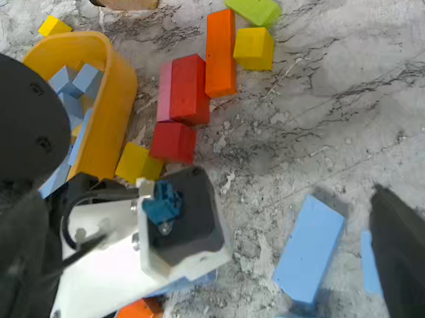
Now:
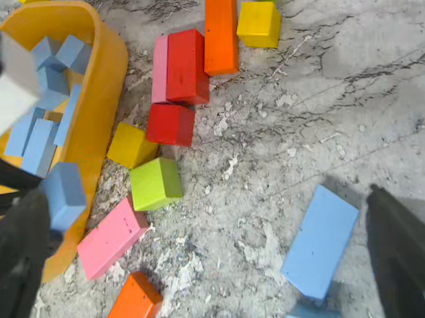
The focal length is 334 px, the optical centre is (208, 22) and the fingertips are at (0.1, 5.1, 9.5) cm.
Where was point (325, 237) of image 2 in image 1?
[313, 244]
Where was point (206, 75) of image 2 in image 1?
[207, 96]
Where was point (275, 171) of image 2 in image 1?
[269, 184]
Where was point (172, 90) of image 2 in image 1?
[175, 109]
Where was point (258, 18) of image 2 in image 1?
[252, 42]
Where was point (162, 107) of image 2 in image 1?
[165, 125]
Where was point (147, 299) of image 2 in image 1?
[148, 310]
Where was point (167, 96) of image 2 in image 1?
[170, 115]
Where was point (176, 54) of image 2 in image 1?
[179, 77]
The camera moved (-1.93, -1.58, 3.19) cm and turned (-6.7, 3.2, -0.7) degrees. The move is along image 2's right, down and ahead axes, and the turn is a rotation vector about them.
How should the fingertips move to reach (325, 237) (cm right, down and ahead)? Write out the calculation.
In image 1: (313, 244)
Lens distortion: small
Without the rotation = (313, 244) rotated by (6.7, -3.2, 0.7) degrees = (284, 190)
Disparity in y = 190 - 237 = -47 px
Pixels from centre = 190 - 22 = 168 px
Depth = (focal length * move down - pixels from centre * move ahead) / disparity = (334 * (-1.58) - 168 * 3.19) / (-47) = (-527.72 - 535.92) / (-47) = -1063.64 / (-47) = 22.6 cm
Right of the camera ≈ 8.0 cm
Down from the camera ≈ 13.6 cm
From the fingertips = (right, down, depth) - fingertips = (8.0, 13.6, 22.6) - (0.1, 5.1, 9.5) = (7.9, 8.5, 13.1) cm
Is that point where the fingertips would close? no
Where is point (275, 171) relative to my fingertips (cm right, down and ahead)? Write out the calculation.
In image 1: (269, 184)
Lens distortion: small
Without the rotation = (269, 184) rotated by (6.7, -3.2, 0.7) degrees = (246, 138)
Disparity in y = 138 - 171 = -33 px
Pixels from centre = 138 - 22 = 116 px
Depth = (focal length * move down - pixels from centre * move ahead) / disparity = (334 * (-1.58) - 116 * 3.19) / (-33) = (-527.72 - 370.04) / (-33) = -897.76 / (-33) = 27.2 cm
Right of the camera ≈ 5.5 cm
Down from the camera ≈ 11.3 cm
From the fingertips = (right, down, depth) - fingertips = (5.5, 11.3, 27.2) - (0.1, 5.1, 9.5) = (5.4, 6.2, 17.7) cm
Is that point where the fingertips would close? no
